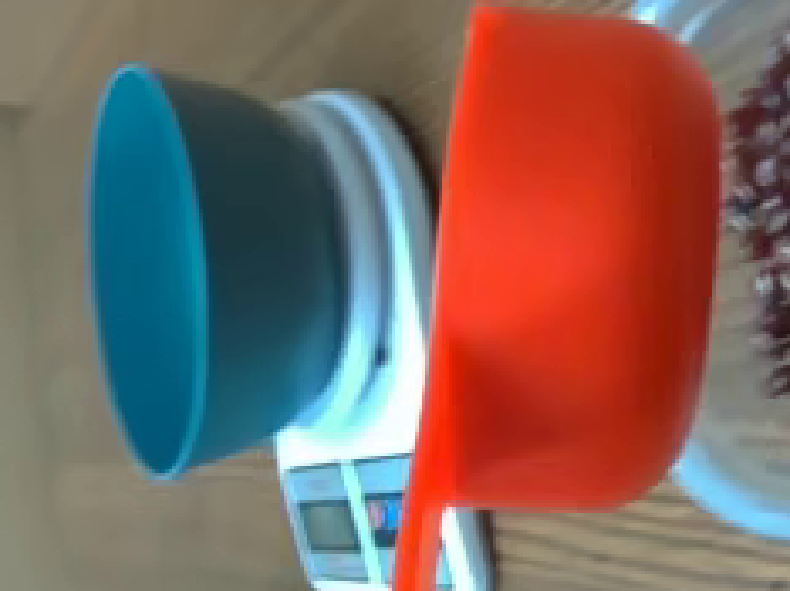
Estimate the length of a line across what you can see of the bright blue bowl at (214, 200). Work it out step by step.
Real size ≈ 13.9 cm
Opposite edges: (216, 86), (216, 457)
Size in pixels = 457 - 86 = 371 px
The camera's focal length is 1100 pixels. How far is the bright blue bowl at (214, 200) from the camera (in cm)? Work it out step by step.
Distance from the camera = focal length * real size / size in pixels = 1100 * 13.9 / 371 = 41.2 cm
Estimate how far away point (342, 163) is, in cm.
42.3
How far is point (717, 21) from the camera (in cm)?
21.7
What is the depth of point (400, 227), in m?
0.422
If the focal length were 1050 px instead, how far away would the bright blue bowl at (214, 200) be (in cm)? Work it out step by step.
Distance from the camera = focal length * real size / size in pixels = 1050 * 13.9 / 371 = 39.3 cm
